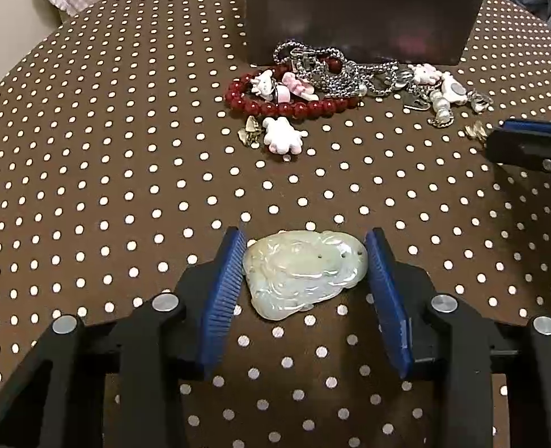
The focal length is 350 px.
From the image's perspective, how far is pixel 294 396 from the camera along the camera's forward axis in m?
0.106

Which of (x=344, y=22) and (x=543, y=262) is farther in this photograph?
(x=344, y=22)

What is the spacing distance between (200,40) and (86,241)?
0.142m

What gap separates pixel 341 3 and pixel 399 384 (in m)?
0.175

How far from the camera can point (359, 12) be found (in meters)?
0.156

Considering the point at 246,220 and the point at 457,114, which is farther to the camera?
the point at 457,114

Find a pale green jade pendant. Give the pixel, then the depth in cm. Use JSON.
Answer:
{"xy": [304, 273], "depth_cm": 11.8}

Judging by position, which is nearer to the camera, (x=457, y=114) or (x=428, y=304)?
(x=428, y=304)

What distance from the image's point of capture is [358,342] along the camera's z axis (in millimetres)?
115

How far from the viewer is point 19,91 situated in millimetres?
172

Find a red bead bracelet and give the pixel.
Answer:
(282, 107)

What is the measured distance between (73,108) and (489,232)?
8.66 inches

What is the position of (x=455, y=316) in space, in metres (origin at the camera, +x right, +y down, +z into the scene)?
(0.041, 0.023, 0.072)

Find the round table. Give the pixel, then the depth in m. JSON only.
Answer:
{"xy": [77, 198], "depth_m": 0.139}

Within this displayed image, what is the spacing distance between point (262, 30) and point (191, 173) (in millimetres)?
86

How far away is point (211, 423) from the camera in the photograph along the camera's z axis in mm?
101

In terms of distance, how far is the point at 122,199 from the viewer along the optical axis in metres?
0.140

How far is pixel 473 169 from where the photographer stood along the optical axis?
15.1cm

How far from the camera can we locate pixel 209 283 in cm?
9.1

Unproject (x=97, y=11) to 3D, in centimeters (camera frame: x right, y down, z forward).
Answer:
(-15.0, -16.0, 21.7)
